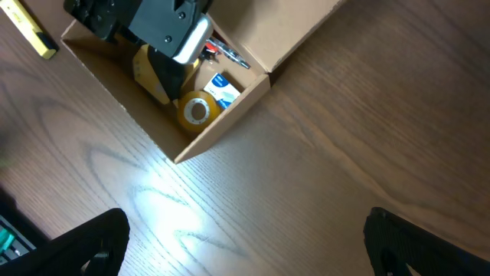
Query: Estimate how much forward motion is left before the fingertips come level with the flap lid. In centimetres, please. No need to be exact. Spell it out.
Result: eighteen centimetres
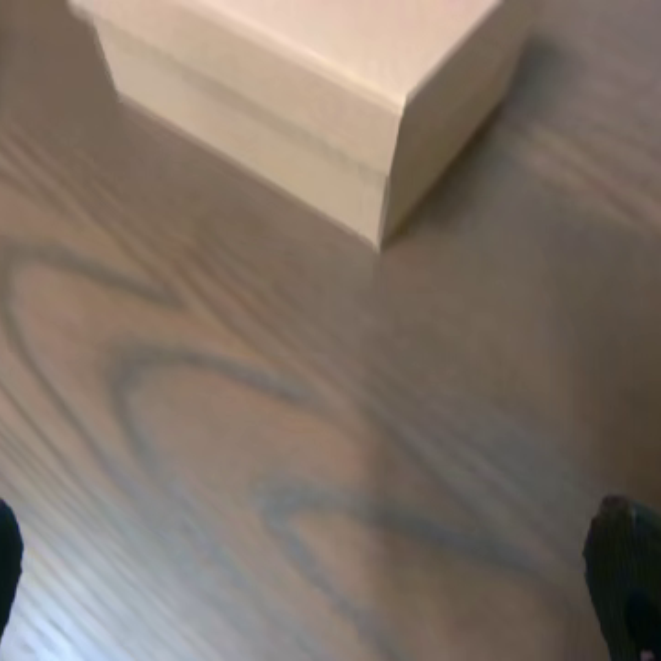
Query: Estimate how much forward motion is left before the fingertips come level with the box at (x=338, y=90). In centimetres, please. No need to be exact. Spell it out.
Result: seventeen centimetres
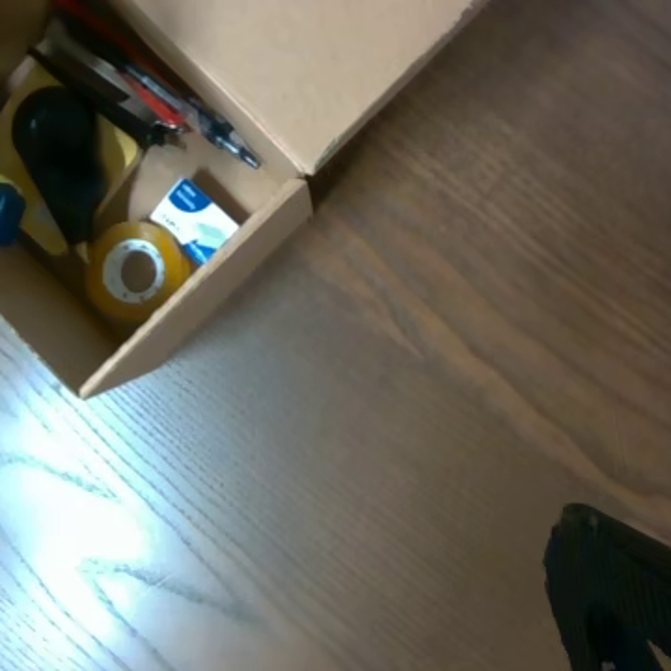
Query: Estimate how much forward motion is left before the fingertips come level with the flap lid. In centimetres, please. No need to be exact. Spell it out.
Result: nineteen centimetres
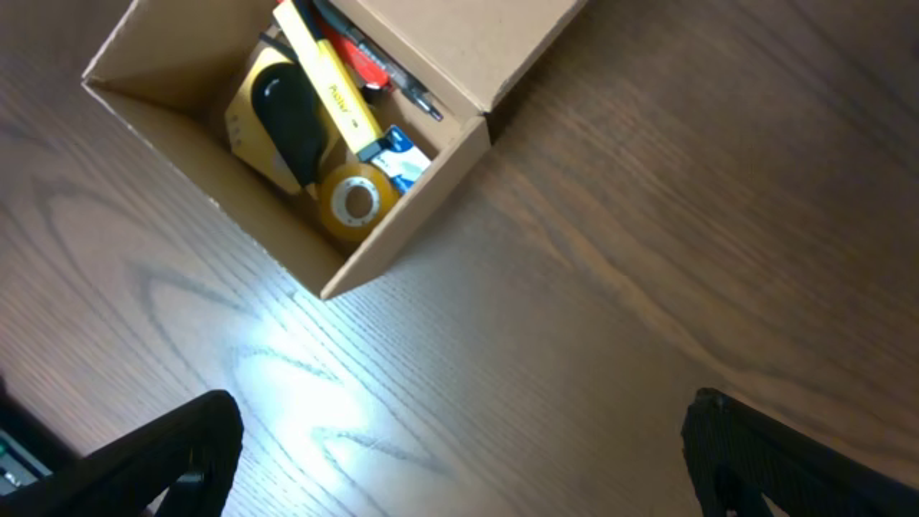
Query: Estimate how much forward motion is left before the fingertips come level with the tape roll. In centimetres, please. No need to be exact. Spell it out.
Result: twenty-four centimetres
